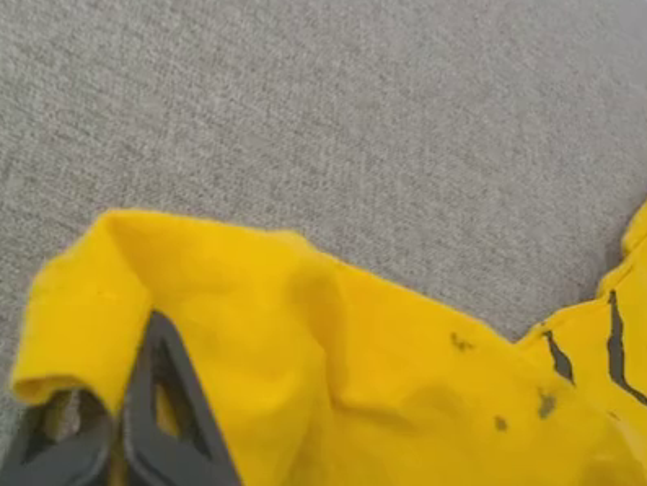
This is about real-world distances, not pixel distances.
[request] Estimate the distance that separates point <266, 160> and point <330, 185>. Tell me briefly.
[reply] About 2.0 cm.
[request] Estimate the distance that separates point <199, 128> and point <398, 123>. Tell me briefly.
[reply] About 7.1 cm.
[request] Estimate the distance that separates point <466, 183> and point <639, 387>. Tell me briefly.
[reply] About 7.7 cm.
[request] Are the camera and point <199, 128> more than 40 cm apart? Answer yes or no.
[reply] no
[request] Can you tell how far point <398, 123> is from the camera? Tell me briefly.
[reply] 24.3 cm.
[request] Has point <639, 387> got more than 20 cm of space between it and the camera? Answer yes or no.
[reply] yes
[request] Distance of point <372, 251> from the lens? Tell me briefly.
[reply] About 21.5 cm.
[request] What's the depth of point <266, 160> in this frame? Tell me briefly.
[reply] Point <266, 160> sits about 20.4 cm away.
